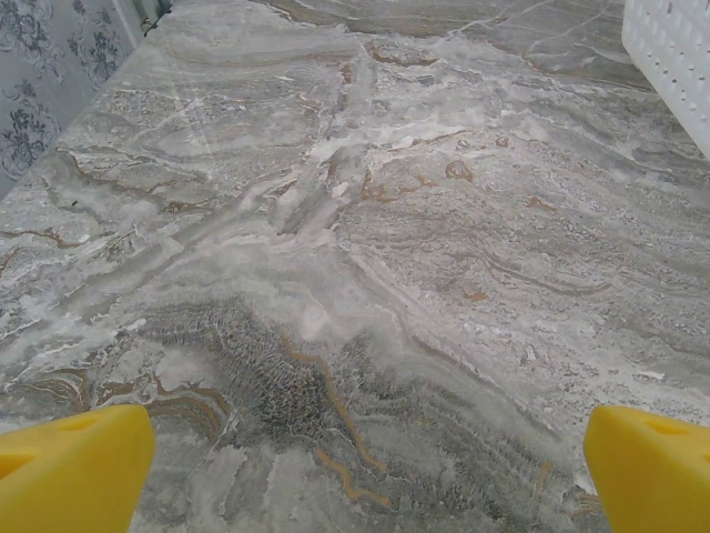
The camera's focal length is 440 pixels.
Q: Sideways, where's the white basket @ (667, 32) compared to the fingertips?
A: 15.2 centimeters to the right
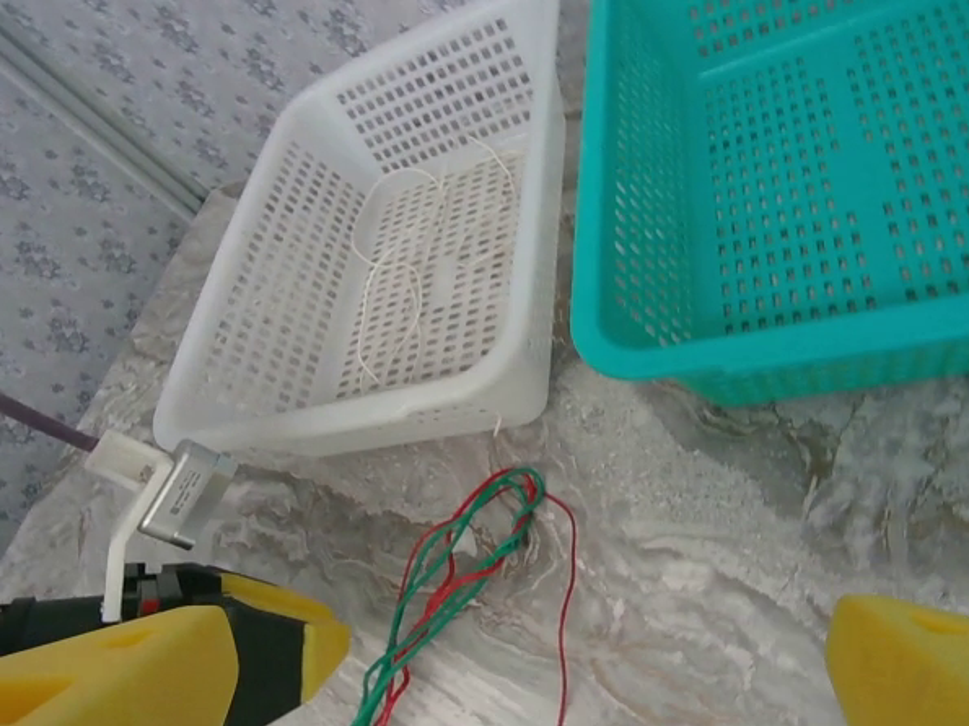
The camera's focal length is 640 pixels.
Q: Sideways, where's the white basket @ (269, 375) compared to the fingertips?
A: 18.3 centimeters to the left
